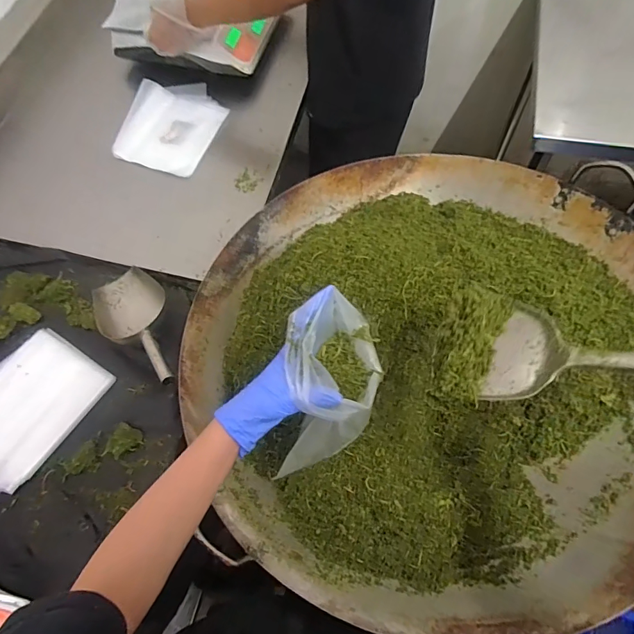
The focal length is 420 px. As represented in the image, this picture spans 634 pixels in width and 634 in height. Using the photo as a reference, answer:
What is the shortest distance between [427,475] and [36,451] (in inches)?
25.05

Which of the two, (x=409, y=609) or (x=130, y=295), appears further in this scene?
(x=130, y=295)

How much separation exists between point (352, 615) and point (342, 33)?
1.016 metres

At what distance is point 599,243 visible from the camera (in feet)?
2.524

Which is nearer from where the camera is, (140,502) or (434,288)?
(140,502)

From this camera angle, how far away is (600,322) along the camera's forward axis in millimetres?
702

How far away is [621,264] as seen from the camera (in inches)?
29.27

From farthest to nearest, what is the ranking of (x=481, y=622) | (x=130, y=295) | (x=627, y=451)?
(x=130, y=295)
(x=627, y=451)
(x=481, y=622)

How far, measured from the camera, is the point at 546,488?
0.663m

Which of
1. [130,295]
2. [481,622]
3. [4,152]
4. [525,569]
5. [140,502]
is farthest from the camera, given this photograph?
[4,152]

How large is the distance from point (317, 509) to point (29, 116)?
110.1 centimetres

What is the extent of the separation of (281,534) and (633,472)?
0.523 metres

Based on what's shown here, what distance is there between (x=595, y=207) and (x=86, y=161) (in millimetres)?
1008

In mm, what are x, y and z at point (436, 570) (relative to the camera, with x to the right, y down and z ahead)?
(172, 364, 565)

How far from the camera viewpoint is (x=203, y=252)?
81.7 centimetres

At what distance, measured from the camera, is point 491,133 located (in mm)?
1681

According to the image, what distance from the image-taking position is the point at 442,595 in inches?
20.88

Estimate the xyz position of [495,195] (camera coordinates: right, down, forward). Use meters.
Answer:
(0.347, -0.229, 0.855)

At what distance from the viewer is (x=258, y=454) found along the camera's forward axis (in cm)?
65.8

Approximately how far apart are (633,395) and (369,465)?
439mm

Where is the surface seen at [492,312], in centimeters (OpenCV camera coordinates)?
(19.7, -0.2, 47.8)

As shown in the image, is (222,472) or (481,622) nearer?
(222,472)

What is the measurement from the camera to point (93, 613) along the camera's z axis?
0.300 meters
